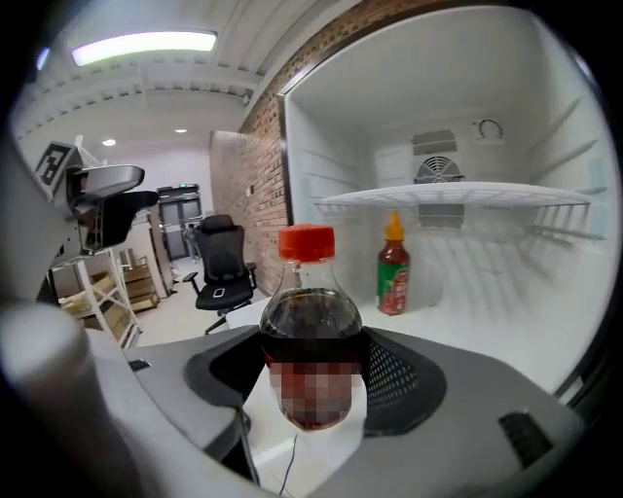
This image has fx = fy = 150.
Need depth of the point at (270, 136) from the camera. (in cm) 110.8 cm
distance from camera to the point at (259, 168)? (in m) 1.377 m
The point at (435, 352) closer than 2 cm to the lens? No
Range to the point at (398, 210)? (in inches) 11.4 in
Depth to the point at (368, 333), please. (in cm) 9.0 cm
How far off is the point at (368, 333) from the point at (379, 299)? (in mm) 180 mm
